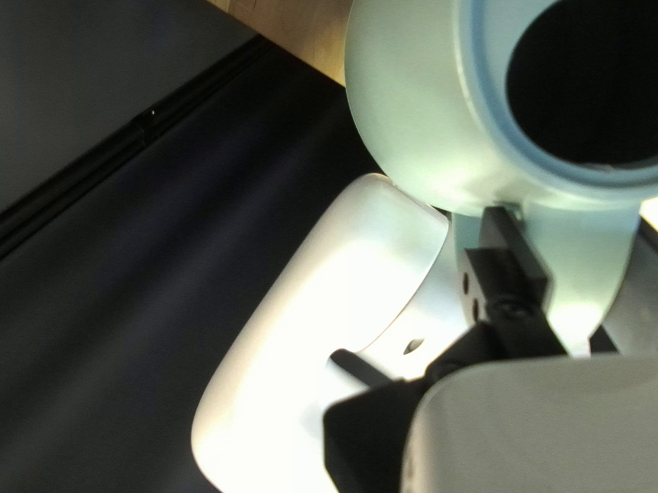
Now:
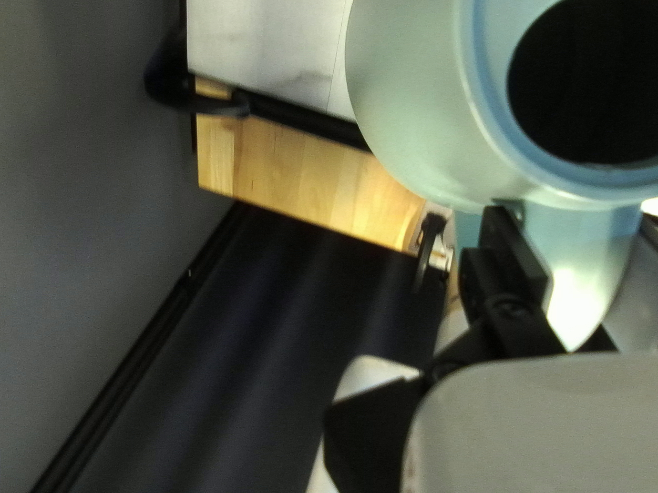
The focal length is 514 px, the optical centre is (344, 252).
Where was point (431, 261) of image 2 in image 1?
hidden
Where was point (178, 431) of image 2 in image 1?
[97, 278]
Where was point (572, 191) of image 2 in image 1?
moved
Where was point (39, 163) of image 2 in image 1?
out of view
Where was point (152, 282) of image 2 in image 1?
[105, 98]
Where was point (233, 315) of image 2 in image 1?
[194, 174]
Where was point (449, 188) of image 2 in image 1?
moved
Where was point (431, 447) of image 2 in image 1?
on the gripper
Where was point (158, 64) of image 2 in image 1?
out of view
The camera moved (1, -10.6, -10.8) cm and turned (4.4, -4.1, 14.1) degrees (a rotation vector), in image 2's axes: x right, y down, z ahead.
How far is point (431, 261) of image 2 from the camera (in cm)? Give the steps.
Match in image 1: hidden, so can't triangulate
Depth ~ 63.8 cm
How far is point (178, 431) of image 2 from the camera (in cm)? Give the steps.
Match in image 1: (97, 278)
Lens distortion: small
Without the rotation = (97, 278) rotated by (-4.4, 4.1, -14.1) degrees = (156, 370)
Shift in y = 370 - 431 = -61 px
Pixels from centre = 370 - 252 = 118 px
Depth = (focal length * move down - pixels from centre * move ahead) / shift = (514 * (-10.6) - 118 * (-10.8)) / (-61) = (-5448.4 - (-1274.4)) / (-61) = -4174 / (-61) = 68.4 cm
